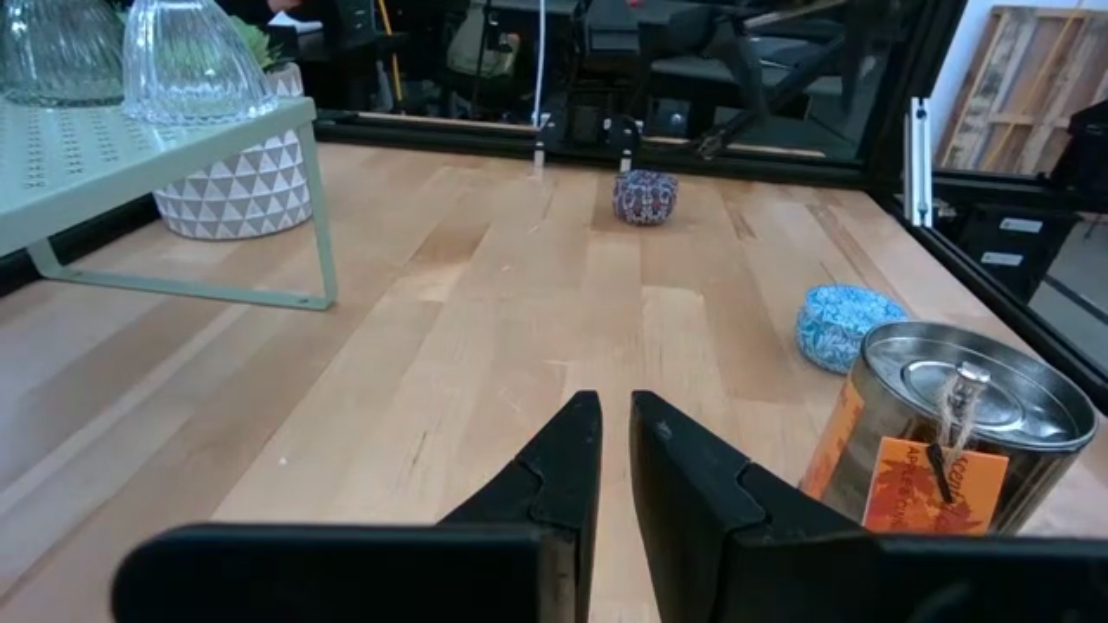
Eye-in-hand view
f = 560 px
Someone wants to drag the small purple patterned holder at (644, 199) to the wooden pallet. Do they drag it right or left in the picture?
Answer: Right.
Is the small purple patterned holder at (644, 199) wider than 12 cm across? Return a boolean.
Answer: False
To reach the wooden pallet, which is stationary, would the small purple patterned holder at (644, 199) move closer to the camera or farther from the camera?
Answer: Farther.
